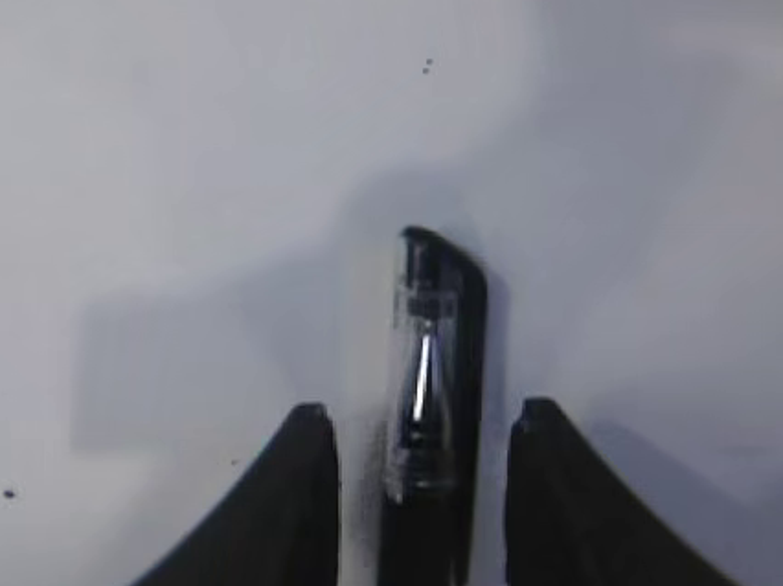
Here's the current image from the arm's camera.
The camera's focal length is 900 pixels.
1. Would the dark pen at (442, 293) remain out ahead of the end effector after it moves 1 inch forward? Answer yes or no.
No.
